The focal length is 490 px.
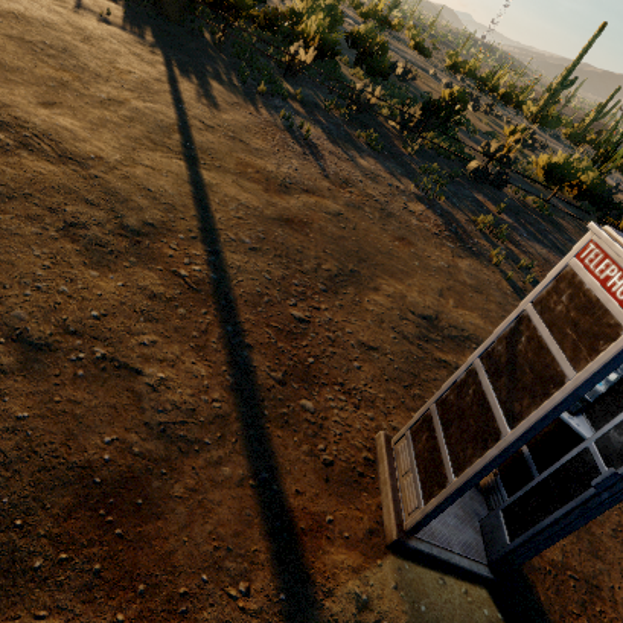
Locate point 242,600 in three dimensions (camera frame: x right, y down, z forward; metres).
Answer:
(-0.47, 1.90, 3.19)

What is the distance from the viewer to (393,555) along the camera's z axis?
13.4ft

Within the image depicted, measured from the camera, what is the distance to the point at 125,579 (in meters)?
2.91

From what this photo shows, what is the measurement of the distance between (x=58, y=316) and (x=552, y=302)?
3994mm

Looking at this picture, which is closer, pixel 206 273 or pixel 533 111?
pixel 206 273

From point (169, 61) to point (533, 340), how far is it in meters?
11.6

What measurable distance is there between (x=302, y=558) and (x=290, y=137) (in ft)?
32.9

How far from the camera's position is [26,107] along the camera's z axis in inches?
259

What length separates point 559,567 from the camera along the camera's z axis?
499 centimetres

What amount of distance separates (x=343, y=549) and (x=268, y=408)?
1364mm

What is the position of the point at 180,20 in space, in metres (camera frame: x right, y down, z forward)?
(-4.25, -9.38, 15.19)

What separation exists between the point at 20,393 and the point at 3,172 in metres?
3.23

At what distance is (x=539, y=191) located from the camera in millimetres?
22925

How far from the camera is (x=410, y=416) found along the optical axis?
568 centimetres

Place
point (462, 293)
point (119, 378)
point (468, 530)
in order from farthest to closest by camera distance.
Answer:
point (462, 293) > point (468, 530) > point (119, 378)

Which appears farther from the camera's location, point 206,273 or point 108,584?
point 206,273

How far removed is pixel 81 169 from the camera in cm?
612

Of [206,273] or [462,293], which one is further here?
[462,293]

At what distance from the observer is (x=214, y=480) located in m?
3.76

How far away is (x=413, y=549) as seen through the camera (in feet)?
13.4

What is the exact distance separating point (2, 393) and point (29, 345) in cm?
55

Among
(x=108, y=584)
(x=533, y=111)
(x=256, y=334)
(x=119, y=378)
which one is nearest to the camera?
(x=108, y=584)

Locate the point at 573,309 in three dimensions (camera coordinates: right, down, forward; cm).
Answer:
(171, -1, 355)
